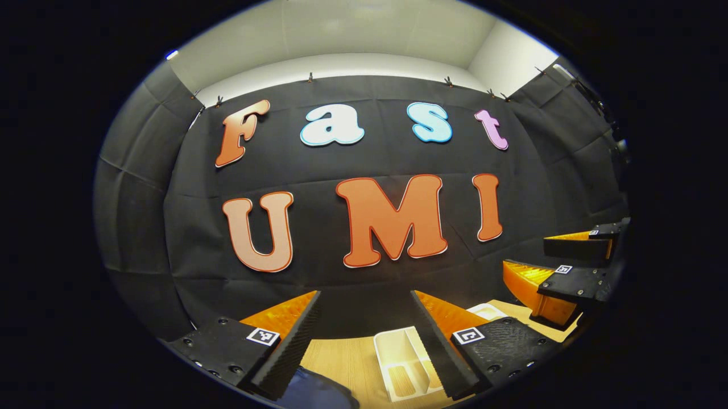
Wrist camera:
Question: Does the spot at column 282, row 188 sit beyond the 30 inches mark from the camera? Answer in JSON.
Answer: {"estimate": false}

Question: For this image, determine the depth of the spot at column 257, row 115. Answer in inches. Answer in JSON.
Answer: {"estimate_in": 24.0}

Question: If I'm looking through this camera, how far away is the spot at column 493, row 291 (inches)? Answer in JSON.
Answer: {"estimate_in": 21.2}

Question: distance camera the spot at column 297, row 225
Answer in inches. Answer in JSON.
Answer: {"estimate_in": 21.5}

